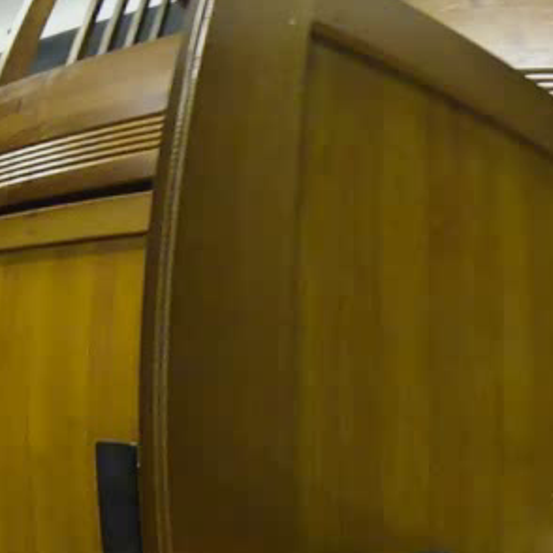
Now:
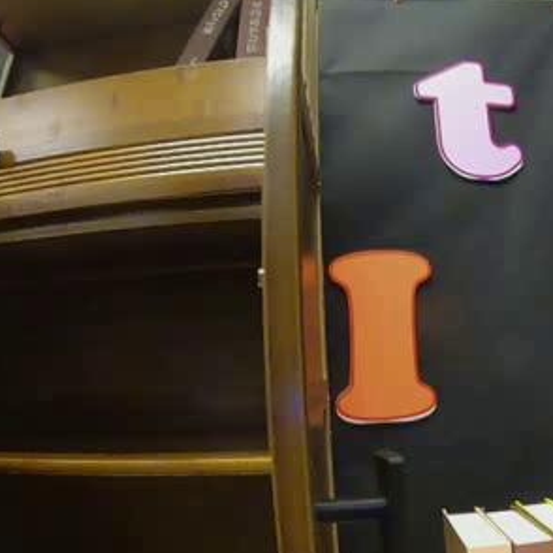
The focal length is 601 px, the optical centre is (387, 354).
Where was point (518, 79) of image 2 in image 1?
out of view
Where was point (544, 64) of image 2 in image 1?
out of view
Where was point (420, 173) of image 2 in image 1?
out of view
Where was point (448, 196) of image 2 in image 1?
out of view
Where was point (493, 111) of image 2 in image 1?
out of view
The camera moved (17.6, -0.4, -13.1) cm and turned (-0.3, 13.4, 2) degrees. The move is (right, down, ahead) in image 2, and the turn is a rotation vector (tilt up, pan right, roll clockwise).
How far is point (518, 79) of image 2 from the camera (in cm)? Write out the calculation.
Same point in image 1: out of view, so can't triangulate
Depth ≈ 117.5 cm
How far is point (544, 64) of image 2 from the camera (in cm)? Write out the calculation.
Same point in image 1: out of view, so can't triangulate
Depth ≈ 118.2 cm
